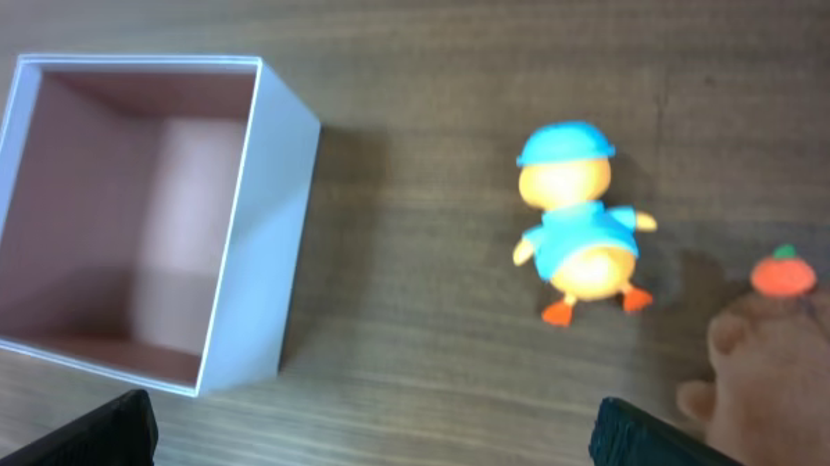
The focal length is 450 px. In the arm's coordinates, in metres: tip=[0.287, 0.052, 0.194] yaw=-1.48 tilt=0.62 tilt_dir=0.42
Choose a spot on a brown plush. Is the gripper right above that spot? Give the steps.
Brown plush: pixel (761, 408)
Going straight down, the gripper lands at: (453, 348)
Error right in the picture ≈ 0.142 m
Error up in the picture ≈ -0.019 m
Picture right, in the arm's axes = (cos(yaw), sin(yaw)) = (cos(-1.48), sin(-1.48)) = (0.091, -0.996)
Picture up, in the arm's axes = (-sin(yaw), cos(yaw)) = (0.996, 0.091)
Move = error right * picture right + error up * picture up = 0.142 * (0.091, -0.996) + (-0.019) * (0.996, 0.091) = (-0.006, -0.143) m
Goal = tip + move = (0.287, 0.052) + (-0.006, -0.143) = (0.281, -0.091) m
Length of the move = sqrt((-0.006)^2 + (-0.143)^2) = 0.143 m
Lined up (within 0.02 m)? 0.143 >= 0.02, so no
